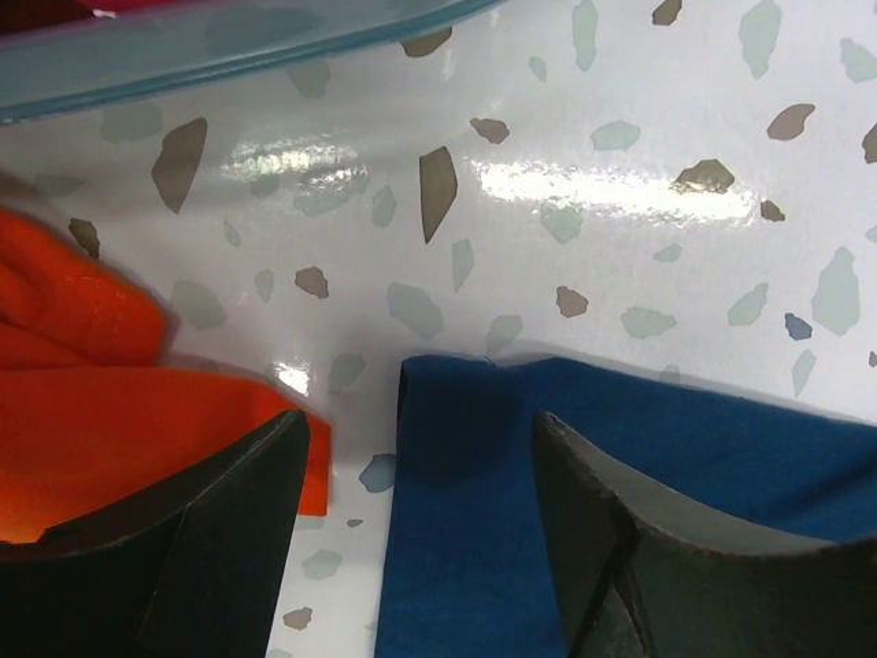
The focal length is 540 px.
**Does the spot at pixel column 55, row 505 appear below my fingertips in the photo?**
Yes.

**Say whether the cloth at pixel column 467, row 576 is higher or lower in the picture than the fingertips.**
In the picture, the cloth at pixel column 467, row 576 appears lower than the fingertips.

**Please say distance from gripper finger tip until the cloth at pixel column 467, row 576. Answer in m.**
I'd put it at 0.069 m.

